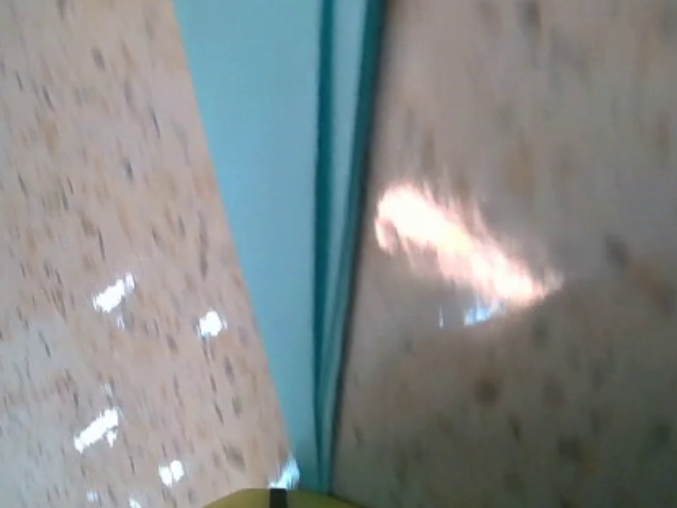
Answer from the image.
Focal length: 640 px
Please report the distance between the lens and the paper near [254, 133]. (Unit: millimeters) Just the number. 78
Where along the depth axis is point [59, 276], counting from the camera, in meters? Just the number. 0.124
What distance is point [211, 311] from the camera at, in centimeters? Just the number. 9.3
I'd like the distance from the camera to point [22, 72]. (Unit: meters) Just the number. 0.112
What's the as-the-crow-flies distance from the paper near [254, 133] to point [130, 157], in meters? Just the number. 0.029
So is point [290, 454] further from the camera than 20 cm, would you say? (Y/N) N
